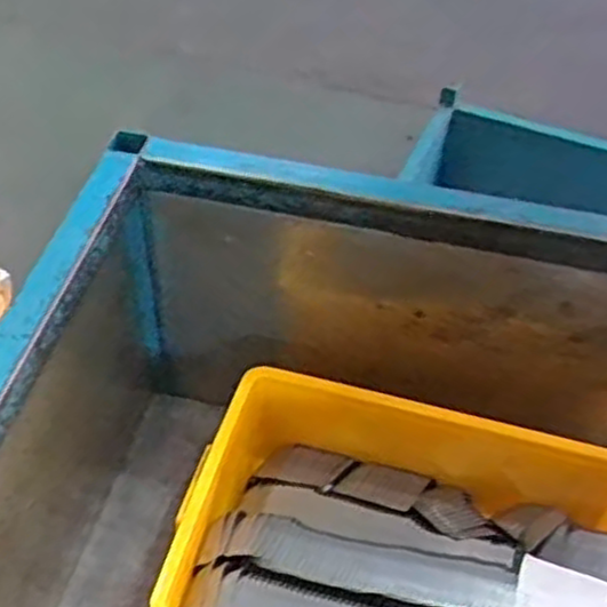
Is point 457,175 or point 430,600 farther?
point 457,175

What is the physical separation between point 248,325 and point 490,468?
13.76 inches

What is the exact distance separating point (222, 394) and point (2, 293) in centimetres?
80.7

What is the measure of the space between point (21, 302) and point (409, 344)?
46.3cm

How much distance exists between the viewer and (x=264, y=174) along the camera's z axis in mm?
890

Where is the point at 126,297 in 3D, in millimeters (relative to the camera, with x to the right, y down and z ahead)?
(-227, -7, 1092)

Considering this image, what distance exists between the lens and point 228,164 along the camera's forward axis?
89.7 centimetres

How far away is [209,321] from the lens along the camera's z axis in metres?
1.100

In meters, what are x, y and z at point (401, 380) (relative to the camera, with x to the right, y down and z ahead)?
(0.128, 0.100, 1.102)

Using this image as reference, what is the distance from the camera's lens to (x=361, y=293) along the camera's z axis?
0.988m

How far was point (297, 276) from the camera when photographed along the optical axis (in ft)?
3.259

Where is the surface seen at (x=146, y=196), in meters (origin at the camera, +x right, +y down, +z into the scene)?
(-0.170, -0.116, 0.932)

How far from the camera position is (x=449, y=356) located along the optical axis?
1.026m

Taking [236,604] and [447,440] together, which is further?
[447,440]

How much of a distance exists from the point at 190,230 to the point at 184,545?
351 mm

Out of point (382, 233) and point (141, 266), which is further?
point (141, 266)

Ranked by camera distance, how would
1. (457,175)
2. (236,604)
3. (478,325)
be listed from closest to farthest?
(236,604) → (478,325) → (457,175)

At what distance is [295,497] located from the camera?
999 millimetres

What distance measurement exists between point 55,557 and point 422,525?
433mm

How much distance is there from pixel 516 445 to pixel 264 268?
0.353 metres

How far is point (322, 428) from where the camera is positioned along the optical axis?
3.349ft

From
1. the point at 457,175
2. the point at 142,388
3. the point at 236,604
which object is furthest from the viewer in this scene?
the point at 457,175

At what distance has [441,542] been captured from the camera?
3.106ft
